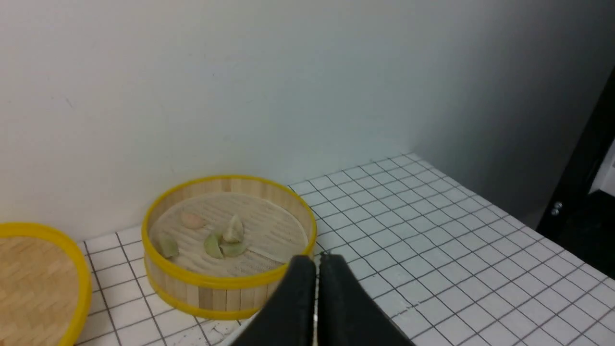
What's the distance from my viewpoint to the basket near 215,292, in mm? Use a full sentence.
The camera sees the basket near 215,292 at a depth of 550 mm.
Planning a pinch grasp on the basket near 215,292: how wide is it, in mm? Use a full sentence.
The basket near 215,292 is roughly 231 mm across.
